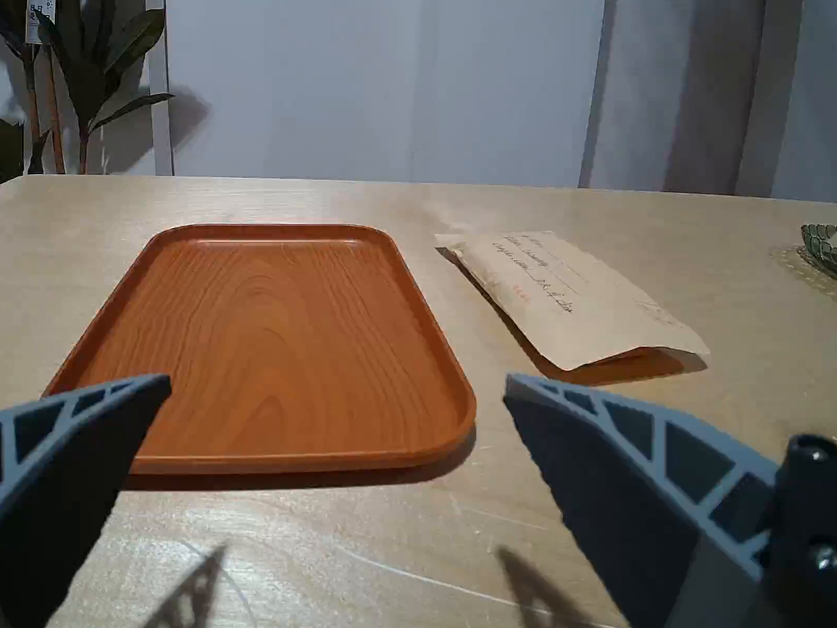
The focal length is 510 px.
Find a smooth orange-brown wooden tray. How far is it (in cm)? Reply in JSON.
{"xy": [296, 337], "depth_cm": 25.4}
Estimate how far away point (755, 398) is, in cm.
21.4
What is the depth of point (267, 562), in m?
0.14
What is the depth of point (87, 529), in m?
0.08
